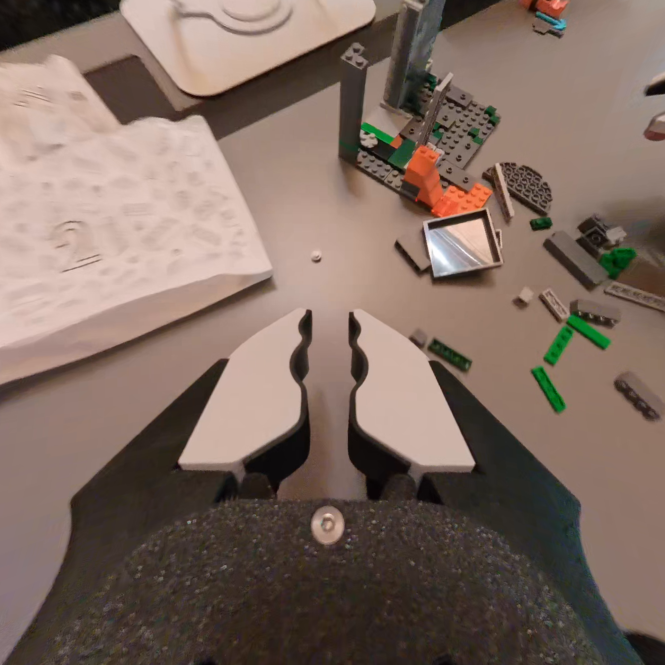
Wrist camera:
**Question:** between the point at (490,102) and the point at (31,410) which is further from camera
**Answer:** the point at (490,102)

**Question:** The point at (445,413) or the point at (106,656): which one is nearer the camera?
**Answer:** the point at (106,656)

**Question:** Can you see whether the point at (514,467) or the point at (5,216) is farther from the camera?
**Answer:** the point at (5,216)

**Question:** Quick sanity check: the point at (259,418) more than 3.4 cm out from the camera? Reply YES or NO.
**Answer:** YES

